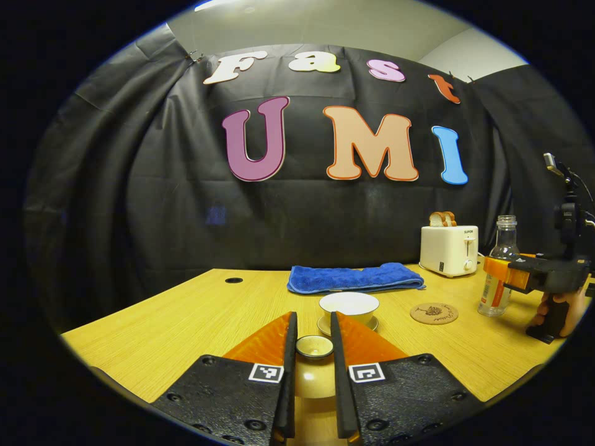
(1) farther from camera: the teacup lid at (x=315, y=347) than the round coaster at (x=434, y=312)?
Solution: no
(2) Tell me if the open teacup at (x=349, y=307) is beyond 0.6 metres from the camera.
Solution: no
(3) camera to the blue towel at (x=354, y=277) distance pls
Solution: ~0.418 metres
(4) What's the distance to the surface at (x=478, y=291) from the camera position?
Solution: ~0.280 metres
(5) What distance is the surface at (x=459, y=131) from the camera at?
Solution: ~0.551 metres
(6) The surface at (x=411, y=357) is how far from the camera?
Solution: ~0.059 metres
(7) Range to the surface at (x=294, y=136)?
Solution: ~0.583 metres
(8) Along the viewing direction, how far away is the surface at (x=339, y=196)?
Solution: ~0.602 metres
